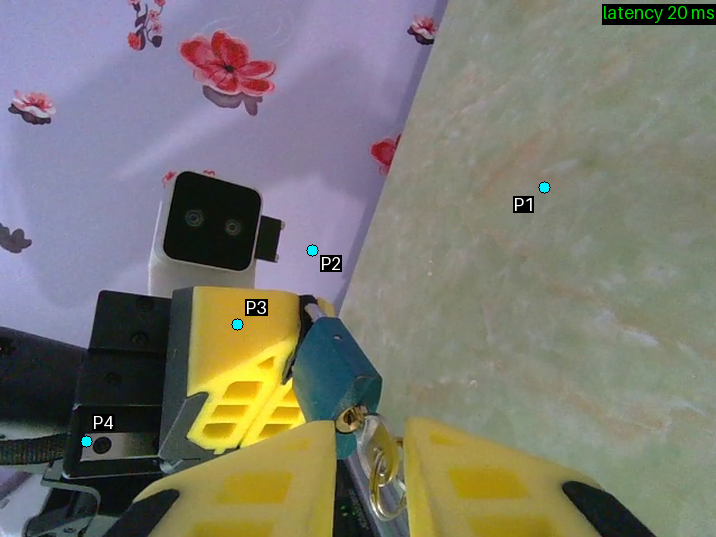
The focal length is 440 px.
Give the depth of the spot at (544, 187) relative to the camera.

286 millimetres.

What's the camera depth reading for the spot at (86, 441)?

156 millimetres.

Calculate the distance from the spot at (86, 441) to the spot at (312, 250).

499 millimetres.

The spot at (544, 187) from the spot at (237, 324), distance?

235 millimetres.

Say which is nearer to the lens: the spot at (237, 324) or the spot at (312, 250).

The spot at (237, 324).

